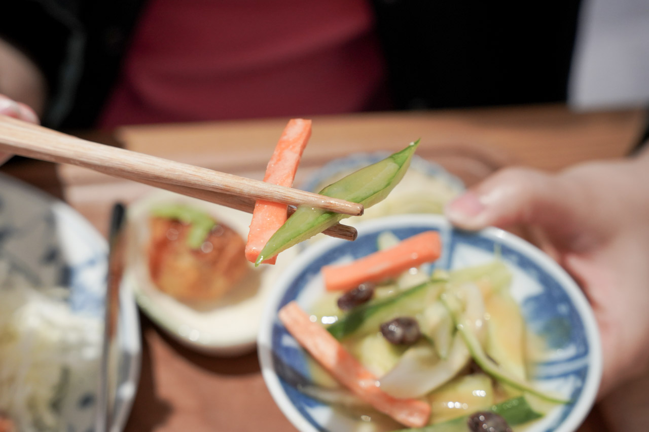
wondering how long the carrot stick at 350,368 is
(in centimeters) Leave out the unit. 5.8
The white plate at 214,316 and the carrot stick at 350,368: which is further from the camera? white plate
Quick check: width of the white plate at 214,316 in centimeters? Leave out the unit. 8.6
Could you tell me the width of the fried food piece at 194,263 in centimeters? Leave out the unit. 4.6
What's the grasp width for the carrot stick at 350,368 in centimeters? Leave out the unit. 0.9
